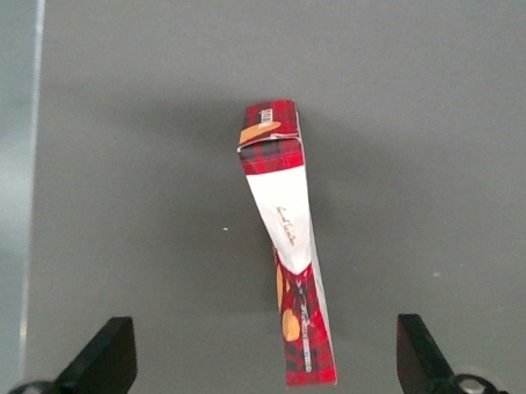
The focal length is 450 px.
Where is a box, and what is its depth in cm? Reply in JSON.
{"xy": [289, 260], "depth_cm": 31.4}
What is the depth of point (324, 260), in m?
0.439
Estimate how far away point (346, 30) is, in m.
0.357
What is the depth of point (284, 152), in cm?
28.7
